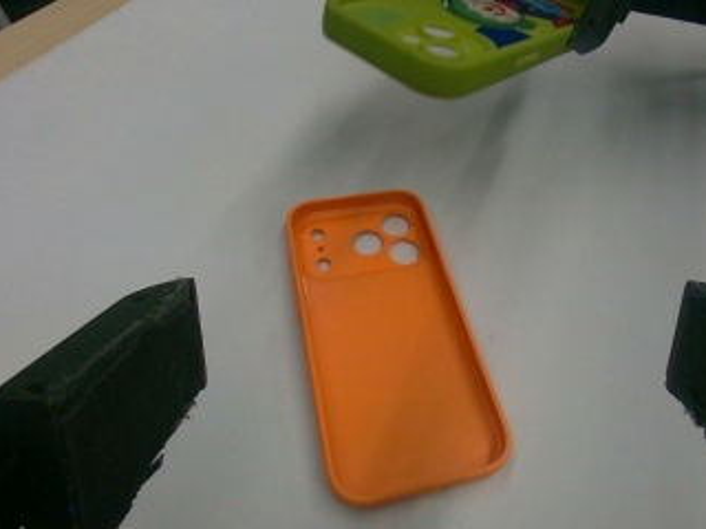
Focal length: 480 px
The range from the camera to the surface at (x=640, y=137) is 32.4cm.
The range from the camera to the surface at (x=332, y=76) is 36.2cm.
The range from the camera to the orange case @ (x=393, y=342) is 22.4cm.
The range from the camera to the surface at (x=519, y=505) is 18.3cm.
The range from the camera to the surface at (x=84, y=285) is 24.8cm.
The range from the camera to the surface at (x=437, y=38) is 19.2cm.
